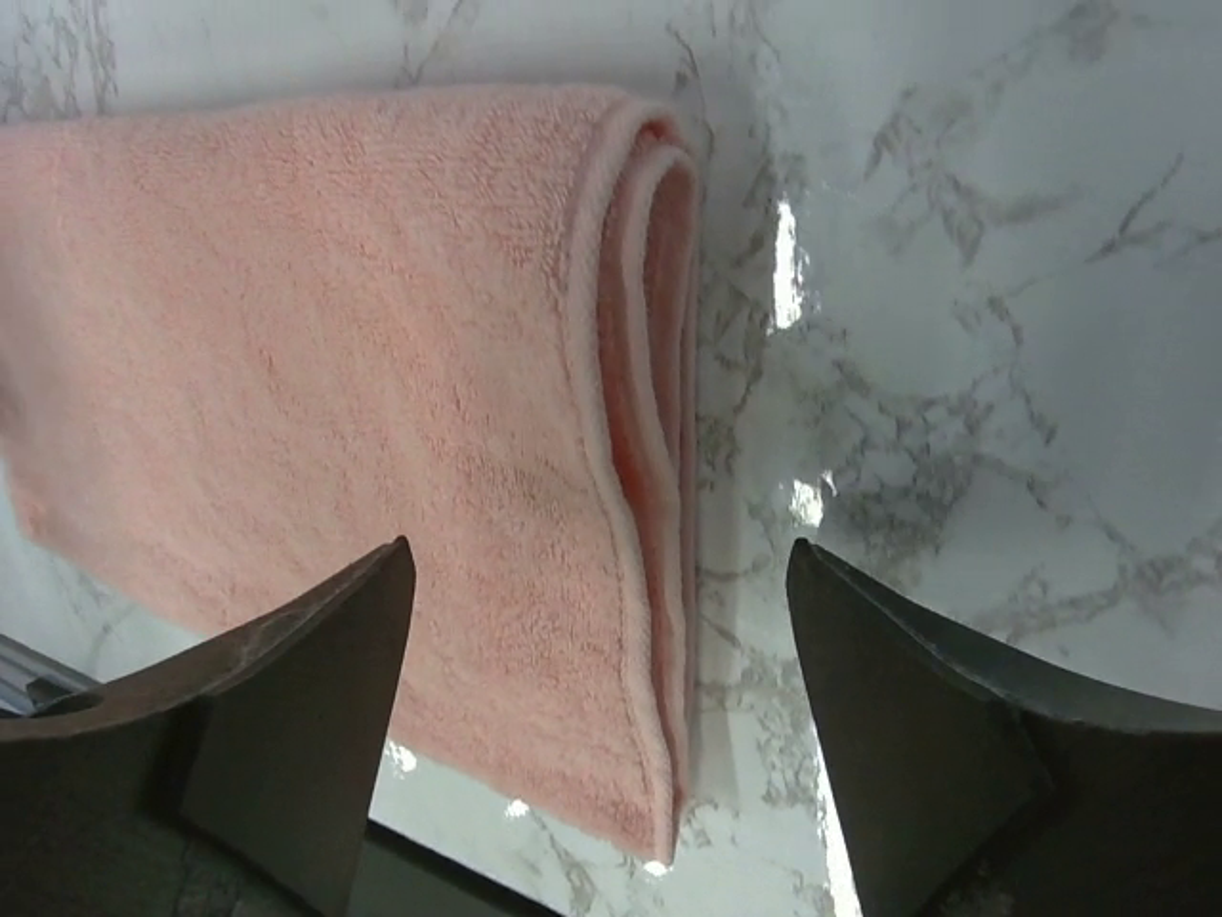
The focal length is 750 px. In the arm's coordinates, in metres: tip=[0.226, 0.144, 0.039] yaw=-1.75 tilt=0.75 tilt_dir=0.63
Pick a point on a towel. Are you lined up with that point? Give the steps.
Towel: at (312, 329)
Going straight down, the gripper lands at: (619, 548)
Error right in the image ≈ -0.090 m
Error up in the image ≈ 0.037 m
Image right, in the arm's axes = (cos(yaw), sin(yaw)) = (cos(-1.75), sin(-1.75)) = (-0.178, -0.984)
Image up, in the arm's axes = (-sin(yaw), cos(yaw)) = (0.984, -0.178)
Move = error right × image right + error up × image up = -0.090 × (-0.178, -0.984) + 0.037 × (0.984, -0.178) = (0.052, 0.082) m
New position = tip + move = (0.226, 0.144) + (0.052, 0.082) = (0.278, 0.226) m
Length of the move = √(0.052² + 0.082²) = 0.097 m
Lined up (within 0.02 m)? 0.097 ≥ 0.02, so no
